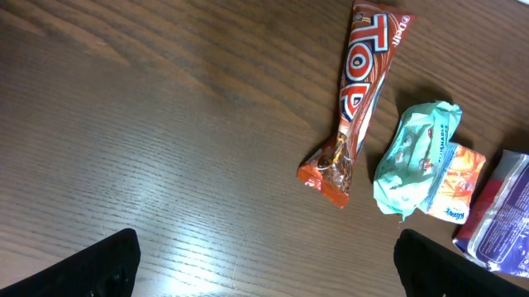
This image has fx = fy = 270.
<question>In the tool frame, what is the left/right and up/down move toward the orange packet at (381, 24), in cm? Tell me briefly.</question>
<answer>It's 9.3 cm to the right and 6.8 cm up.</answer>
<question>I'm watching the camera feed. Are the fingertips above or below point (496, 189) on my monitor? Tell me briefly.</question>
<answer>In the picture, the fingertips are below point (496, 189).</answer>
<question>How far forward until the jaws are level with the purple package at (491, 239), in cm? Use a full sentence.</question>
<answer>The fingertips would draw even with the purple package at (491, 239) after a forward move of 13.1 cm.</answer>
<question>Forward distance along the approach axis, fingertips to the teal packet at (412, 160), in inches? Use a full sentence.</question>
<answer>Projected onto the approach axis, the distance from the fingertips to the teal packet at (412, 160) comes to 5.8 in.</answer>
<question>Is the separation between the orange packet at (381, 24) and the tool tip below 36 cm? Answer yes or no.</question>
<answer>Yes.</answer>
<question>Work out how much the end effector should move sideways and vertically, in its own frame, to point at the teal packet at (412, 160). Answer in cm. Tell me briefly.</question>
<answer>Shift 13.4 cm to the right and 4.5 cm down.</answer>
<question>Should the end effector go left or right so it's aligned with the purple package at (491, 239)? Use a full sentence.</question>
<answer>To bring the tool in line with the purple package at (491, 239), nudge it right.</answer>
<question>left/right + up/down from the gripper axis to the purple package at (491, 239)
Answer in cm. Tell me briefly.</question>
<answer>It's 22.8 cm to the right and 12.9 cm down.</answer>
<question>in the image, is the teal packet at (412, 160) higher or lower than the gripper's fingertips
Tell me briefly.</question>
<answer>The teal packet at (412, 160) is higher in the image.</answer>
